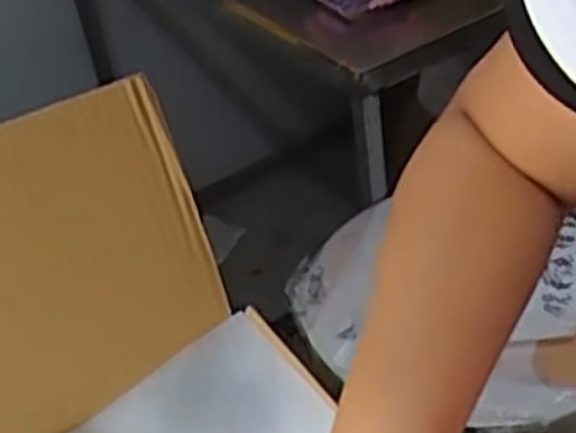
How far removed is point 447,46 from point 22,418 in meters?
0.777

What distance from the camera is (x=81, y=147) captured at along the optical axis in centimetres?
47.8

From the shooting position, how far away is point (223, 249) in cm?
204.5

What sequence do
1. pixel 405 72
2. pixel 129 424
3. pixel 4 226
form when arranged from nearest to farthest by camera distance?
pixel 4 226, pixel 129 424, pixel 405 72

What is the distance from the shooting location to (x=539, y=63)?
0.336m

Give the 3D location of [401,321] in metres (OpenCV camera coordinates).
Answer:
(0.043, 0.039, 0.348)

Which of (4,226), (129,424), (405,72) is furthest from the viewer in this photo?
(405,72)

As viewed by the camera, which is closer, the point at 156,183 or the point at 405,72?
the point at 156,183

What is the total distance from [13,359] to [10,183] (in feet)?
0.310

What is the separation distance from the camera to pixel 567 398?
0.873 meters

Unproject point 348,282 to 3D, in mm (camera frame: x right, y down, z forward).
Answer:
(68, 73, 1034)

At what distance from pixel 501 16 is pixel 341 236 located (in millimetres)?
342

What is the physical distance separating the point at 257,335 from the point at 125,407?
0.267 feet

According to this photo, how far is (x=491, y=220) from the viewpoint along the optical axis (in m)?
0.393

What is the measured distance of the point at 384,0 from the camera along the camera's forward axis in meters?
1.139

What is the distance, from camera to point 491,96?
1.403 feet

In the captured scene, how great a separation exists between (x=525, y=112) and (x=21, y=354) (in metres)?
0.284

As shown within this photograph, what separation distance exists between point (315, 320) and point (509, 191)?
0.599 metres

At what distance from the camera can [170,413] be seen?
0.520 metres

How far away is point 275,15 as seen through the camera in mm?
1231

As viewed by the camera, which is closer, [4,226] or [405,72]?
[4,226]

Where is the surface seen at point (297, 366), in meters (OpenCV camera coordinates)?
(0.006, 0.083, 0.516)
